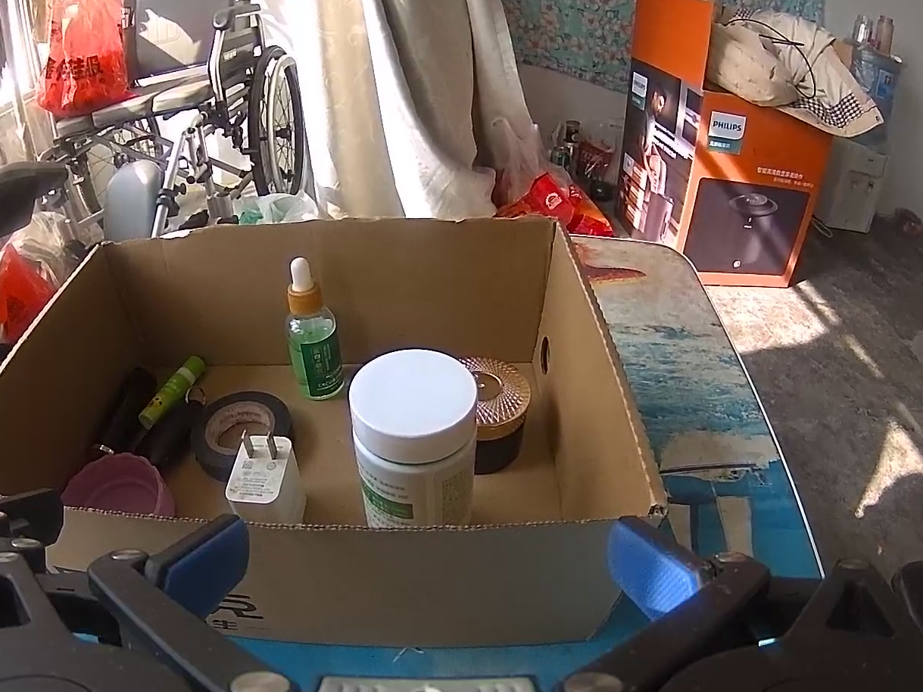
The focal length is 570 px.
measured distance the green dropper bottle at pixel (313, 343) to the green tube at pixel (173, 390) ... 4.6 in
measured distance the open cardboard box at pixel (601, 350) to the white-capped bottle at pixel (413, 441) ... 3.8 in
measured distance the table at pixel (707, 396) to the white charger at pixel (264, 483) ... 12.4 in
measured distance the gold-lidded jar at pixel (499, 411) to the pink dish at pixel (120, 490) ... 9.5 in
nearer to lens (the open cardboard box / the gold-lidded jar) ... the open cardboard box
